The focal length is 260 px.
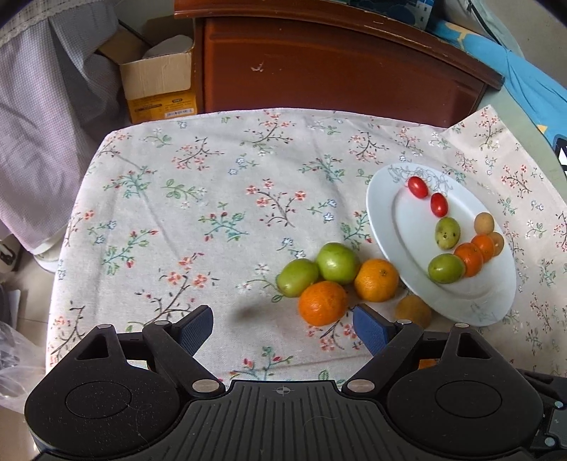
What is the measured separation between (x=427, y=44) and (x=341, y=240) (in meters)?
0.289

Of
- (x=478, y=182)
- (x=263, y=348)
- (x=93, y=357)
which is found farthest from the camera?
(x=478, y=182)

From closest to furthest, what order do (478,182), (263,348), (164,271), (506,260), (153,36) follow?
(263,348) < (164,271) < (506,260) < (478,182) < (153,36)

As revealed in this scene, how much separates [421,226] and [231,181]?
0.638 ft

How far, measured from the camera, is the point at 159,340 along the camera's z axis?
83mm

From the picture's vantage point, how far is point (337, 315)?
163 mm

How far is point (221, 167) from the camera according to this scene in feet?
0.848

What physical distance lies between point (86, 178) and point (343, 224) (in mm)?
277

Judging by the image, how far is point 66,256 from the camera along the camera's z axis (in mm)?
173

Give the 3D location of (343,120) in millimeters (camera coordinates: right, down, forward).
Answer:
(80, -169, 323)

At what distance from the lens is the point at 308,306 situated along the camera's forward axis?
0.162 metres

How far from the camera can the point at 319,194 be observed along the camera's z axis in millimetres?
249

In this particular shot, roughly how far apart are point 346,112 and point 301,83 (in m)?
0.080

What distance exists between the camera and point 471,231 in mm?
256

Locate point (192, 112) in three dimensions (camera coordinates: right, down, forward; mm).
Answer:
(-170, -245, 425)

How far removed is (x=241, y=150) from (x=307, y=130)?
8.9 centimetres

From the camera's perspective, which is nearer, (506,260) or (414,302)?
(414,302)

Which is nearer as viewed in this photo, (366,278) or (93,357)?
(93,357)

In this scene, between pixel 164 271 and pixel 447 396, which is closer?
pixel 447 396

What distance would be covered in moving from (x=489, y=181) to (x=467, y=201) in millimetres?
127

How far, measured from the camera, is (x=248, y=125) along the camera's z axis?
0.981 ft

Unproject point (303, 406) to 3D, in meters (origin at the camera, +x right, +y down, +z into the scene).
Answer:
(0.004, 0.037, 0.052)

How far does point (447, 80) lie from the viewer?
0.289 metres
